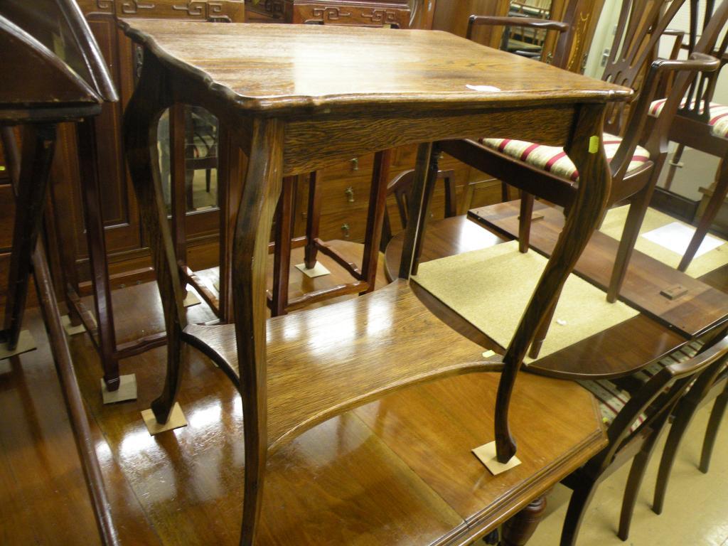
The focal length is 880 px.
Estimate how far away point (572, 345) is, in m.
2.032
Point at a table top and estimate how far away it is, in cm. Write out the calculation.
Location: (357, 67)
Edge pixels: (128, 34), (630, 92)
Span in the image = √((630 − 128)² + (92 − 34)²) = 505 px
True span ≈ 75.4 cm
Distance from the camera = focal length × true span ÷ span in the image = 880 × 75.4 ÷ 505 = 131.4 cm
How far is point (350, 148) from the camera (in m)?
1.211
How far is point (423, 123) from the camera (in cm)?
126.2
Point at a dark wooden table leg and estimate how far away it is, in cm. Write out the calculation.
Location: (156, 215)
Edge pixels: (144, 61), (164, 422)
Span in the image = √((164 − 144)² + (422 − 61)²) = 362 px
True span ≈ 57.1 cm
Distance from the camera = focal length × true span ÷ span in the image = 880 × 57.1 ÷ 362 = 138.8 cm
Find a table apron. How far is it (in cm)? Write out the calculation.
Location: (416, 129)
Edge pixels: (283, 146), (574, 118)
Span in the image = √((574 − 283)² + (146 − 118)²) = 292 px
True span ≈ 41.4 cm
Distance from the camera = focal length × true span ÷ span in the image = 880 × 41.4 ÷ 292 = 124.8 cm
